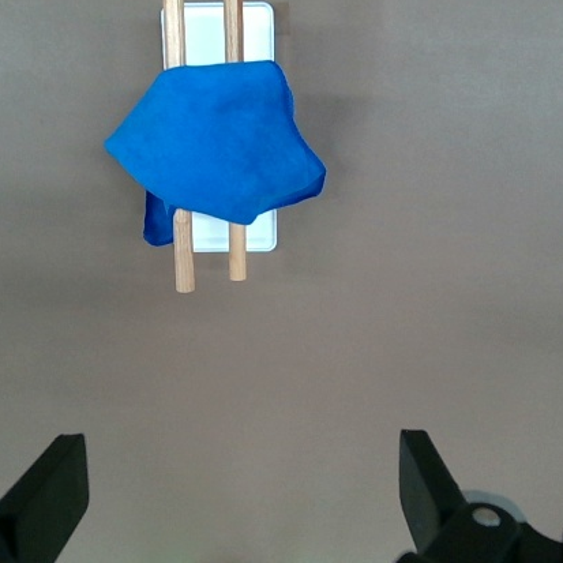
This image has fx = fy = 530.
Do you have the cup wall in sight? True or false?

false

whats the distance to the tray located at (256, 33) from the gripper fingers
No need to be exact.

around 16 inches

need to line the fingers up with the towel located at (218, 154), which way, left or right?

left

